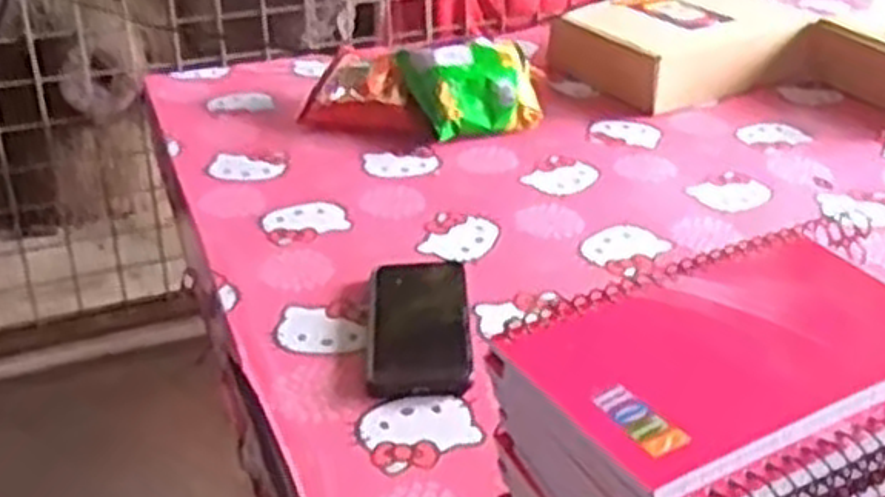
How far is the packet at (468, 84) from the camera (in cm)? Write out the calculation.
Opposite edges: (406, 93), (534, 73)
Actual size ≈ 14.2 cm
Apparent size = √((534 - 406)² + (93 - 73)²) = 130 px
Focal length ≈ 1070 px
Depth = focal length × actual size / apparent size = 1070 × 14.2 / 130 = 116.9 cm
